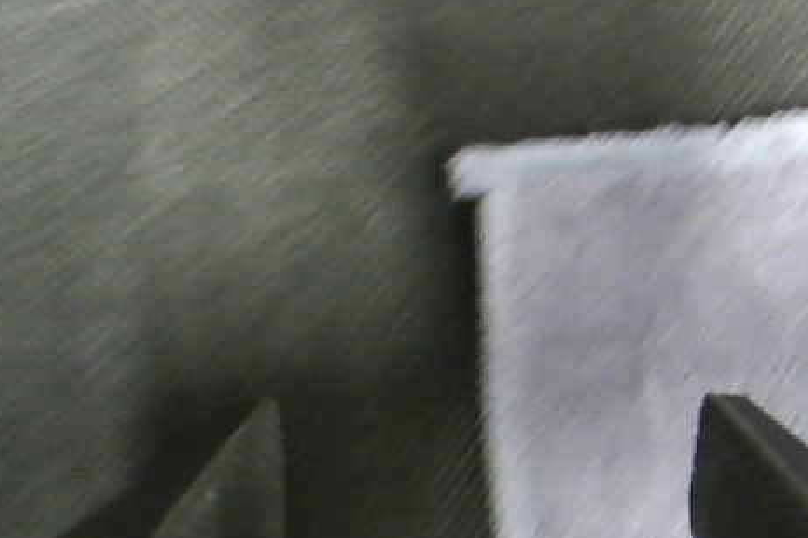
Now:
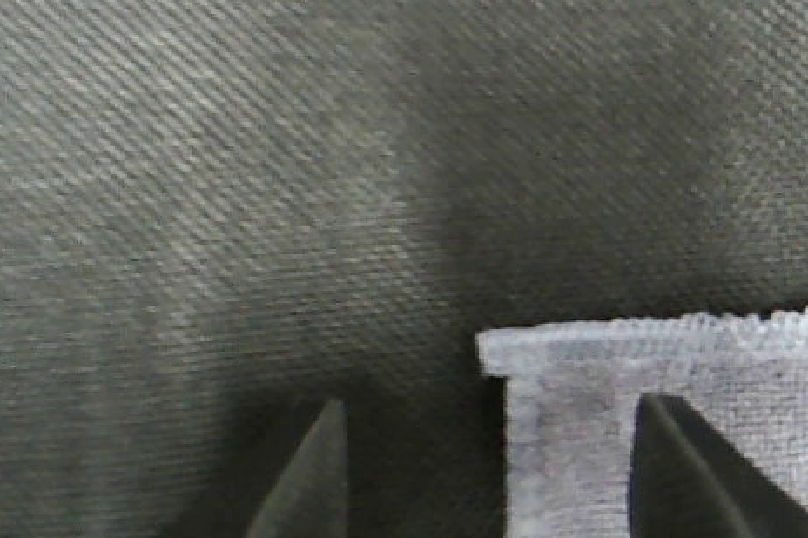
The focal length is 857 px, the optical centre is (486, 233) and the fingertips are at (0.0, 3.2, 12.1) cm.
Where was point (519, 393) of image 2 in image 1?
[489, 217]
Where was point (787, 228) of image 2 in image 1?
[752, 40]
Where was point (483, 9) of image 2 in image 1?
out of view
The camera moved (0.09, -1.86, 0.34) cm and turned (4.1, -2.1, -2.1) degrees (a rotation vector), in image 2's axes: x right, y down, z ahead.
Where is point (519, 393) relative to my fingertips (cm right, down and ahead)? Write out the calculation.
Same point in image 1: (489, 217)
Lens distortion: small
With the camera's turn undone = (489, 217) rotated by (-4.1, 2.1, 2.1) degrees = (520, 279)
Parallax in y = 279 − 393 = -114 px
Pixels from centre = 279 − 233 = 46 px
Depth = (focal length × move down − pixels from centre × move ahead) / parallax = (857 × (-1.86) − 46 × 0.34) / (-114) = (-1594.02 − 15.64) / (-114) = -1609.66 / (-114) = 14.1 cm
Right of the camera = (x − centre x) × depth / focal length = (519 − 486) × 14.1 / 857 = 0.5 cm
Down from the camera = (y − centre y) × depth / focal length = (393 − 233) × 14.1 / 857 = 2.6 cm
From the fingertips = (right, down, depth) − fingertips = (0.5, 2.6, 14.1) − (0.0, 3.2, 12.1) = (0.5, -0.6, 2.0) cm
Between the fingers? no
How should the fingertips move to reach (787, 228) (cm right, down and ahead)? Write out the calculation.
Same point in image 1: (752, 40)
Lens distortion: small
With the camera's turn undone = (752, 40) rotated by (-4.1, 2.1, 2.1) degrees = (789, 112)
Parallax in y = 112 − 228 = -116 px
Pixels from centre = 112 − 233 = -121 px
Depth = (focal length × move down − pixels from centre × move ahead) / parallax = (857 × (-1.86) − (-121) × 0.34) / (-116) = (-1594.02 − (-41.14)) / (-116) = -1552.88 / (-116) = 13.4 cm
Right of the camera = (x − centre x) × depth / focal length = (787 − 486) × 13.4 / 857 = 4.7 cm
Down from the camera = (y − centre y) × depth / focal length = (228 − 233) × 13.4 / 857 = -0.1 cm
From the fingertips = (right, down, depth) − fingertips = (4.7, -0.1, 13.4) − (0.0, 3.2, 12.1) = (4.7, -3.3, 1.3) cm
Between the fingers? no
